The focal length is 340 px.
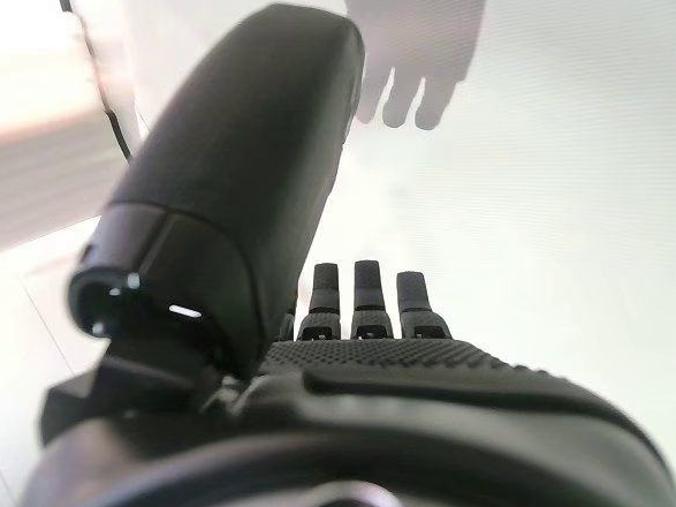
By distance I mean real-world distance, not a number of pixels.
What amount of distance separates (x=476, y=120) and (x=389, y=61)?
0.261ft

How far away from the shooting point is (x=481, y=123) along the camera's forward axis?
241 mm

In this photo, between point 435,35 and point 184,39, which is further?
point 184,39

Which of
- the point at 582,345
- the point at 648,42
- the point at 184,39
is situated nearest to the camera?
the point at 648,42

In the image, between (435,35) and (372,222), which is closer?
(435,35)

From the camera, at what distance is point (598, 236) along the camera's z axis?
0.222 metres

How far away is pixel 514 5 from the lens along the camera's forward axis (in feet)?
0.684

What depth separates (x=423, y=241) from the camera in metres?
0.306

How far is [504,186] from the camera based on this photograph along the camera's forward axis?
24.6cm

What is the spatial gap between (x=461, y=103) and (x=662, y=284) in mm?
160

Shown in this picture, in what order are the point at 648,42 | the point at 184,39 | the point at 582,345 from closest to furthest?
the point at 648,42
the point at 582,345
the point at 184,39

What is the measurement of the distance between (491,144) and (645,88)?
0.078 meters

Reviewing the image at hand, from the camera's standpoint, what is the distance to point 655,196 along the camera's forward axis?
0.656ft

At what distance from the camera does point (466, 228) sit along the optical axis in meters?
0.275

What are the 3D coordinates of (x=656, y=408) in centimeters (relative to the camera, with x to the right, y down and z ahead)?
(20.1, 9.8, 23.5)

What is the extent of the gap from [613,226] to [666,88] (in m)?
0.075

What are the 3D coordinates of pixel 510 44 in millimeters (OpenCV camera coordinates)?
(104, -126, 217)

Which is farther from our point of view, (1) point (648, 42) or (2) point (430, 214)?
(2) point (430, 214)

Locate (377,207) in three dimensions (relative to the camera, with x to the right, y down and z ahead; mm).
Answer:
(36, -42, 324)

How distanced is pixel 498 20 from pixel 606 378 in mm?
241

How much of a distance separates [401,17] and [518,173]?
136 millimetres

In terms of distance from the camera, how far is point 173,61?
0.472 meters

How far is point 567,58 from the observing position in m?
0.203
